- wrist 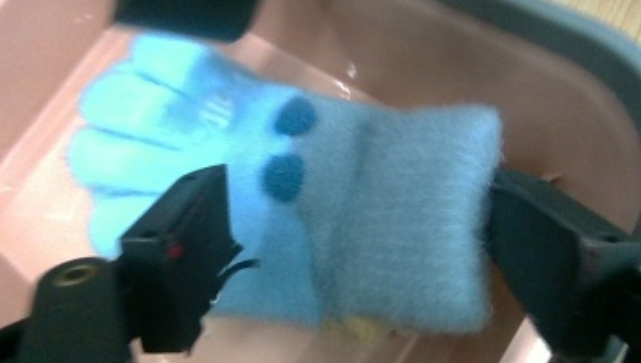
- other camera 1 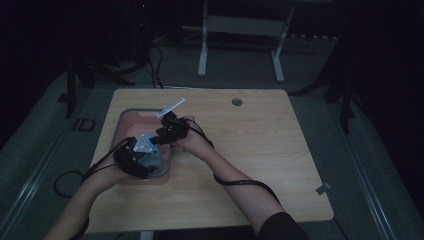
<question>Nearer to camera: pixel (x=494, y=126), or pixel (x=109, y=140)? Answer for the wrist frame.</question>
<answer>pixel (x=494, y=126)</answer>
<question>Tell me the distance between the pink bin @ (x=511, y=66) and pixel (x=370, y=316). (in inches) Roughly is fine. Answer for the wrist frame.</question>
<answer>3 inches</answer>
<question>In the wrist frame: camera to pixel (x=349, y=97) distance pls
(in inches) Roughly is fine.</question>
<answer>7 inches</answer>
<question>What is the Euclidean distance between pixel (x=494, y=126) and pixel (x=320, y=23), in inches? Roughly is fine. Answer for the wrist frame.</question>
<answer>4 inches</answer>
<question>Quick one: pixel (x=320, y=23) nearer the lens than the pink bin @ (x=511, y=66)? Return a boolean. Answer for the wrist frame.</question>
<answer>false</answer>
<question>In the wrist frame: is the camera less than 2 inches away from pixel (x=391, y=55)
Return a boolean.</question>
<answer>false</answer>
